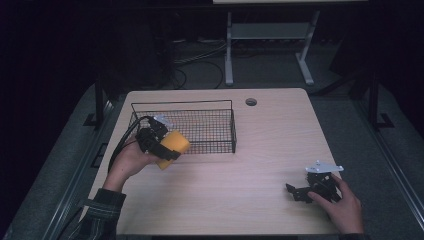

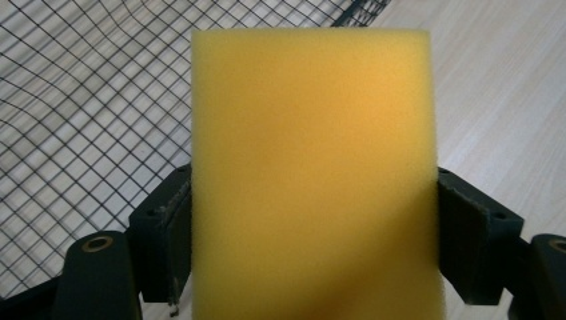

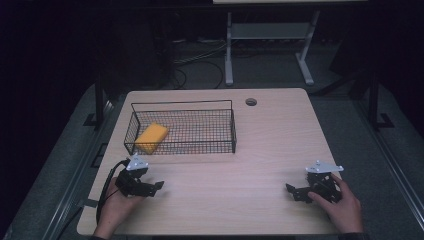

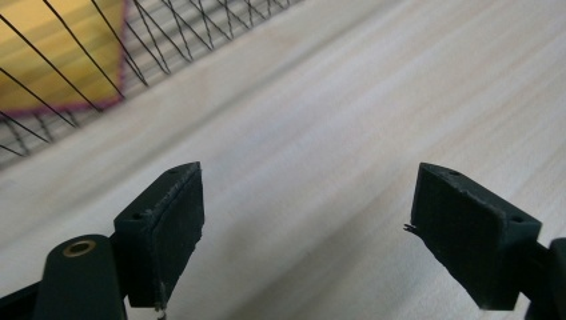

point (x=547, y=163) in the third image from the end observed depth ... 0.218 m
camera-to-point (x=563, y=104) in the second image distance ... 0.228 m
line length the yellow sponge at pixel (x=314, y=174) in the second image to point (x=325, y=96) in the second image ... 0.020 m
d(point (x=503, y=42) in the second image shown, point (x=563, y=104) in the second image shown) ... 0.068 m
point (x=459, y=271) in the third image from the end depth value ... 0.071 m
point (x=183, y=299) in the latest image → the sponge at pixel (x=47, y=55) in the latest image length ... 0.154 m
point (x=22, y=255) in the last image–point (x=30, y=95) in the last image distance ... 0.083 m
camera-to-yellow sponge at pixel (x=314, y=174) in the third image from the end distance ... 0.073 m
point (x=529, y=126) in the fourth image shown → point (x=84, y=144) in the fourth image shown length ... 0.222 m
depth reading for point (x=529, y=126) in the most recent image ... 0.146 m
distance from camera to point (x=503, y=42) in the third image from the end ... 0.237 m
